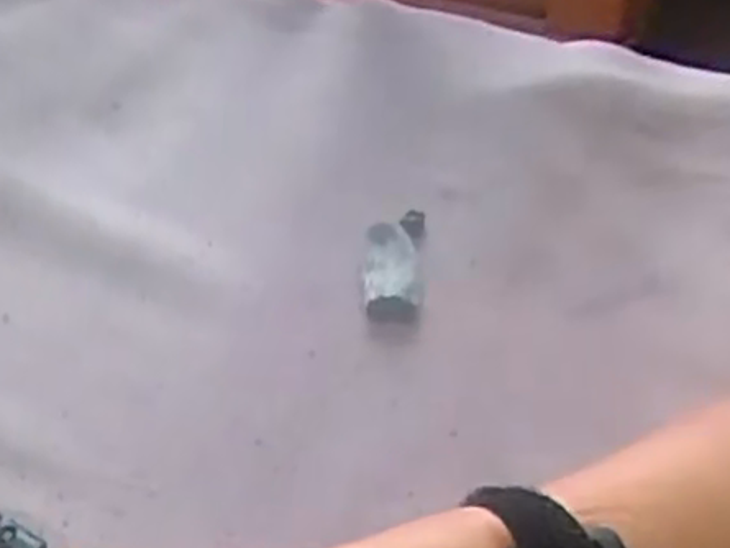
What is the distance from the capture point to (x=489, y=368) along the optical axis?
1.480 ft

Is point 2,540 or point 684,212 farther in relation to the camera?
point 684,212

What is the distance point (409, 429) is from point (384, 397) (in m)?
0.02

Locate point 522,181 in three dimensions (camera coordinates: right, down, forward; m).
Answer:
(0.075, -0.046, 0.529)

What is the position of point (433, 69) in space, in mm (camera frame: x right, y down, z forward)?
(35, -110, 572)

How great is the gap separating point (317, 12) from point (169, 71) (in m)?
0.11

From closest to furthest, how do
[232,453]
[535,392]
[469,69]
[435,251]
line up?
1. [232,453]
2. [535,392]
3. [435,251]
4. [469,69]

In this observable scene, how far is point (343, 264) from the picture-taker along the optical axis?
0.49 metres

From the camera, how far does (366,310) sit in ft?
1.52

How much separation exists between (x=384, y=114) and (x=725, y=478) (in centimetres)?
28.5

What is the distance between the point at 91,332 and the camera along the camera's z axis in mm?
449

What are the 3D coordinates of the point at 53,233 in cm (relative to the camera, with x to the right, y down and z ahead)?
(-15.2, -2.0, 49.1)

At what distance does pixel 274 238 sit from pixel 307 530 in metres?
0.16

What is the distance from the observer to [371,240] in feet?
1.63

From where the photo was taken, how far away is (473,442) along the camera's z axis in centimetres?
42.2

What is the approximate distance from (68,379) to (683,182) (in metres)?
0.31

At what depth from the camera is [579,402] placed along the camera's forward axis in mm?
441

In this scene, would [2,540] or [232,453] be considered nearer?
[2,540]

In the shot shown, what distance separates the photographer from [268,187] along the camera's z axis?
52.1cm

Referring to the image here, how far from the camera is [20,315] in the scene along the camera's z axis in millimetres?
453

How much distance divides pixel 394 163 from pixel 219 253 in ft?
0.33

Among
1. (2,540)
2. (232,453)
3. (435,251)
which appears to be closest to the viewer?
(2,540)

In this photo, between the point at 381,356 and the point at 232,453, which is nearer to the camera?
the point at 232,453
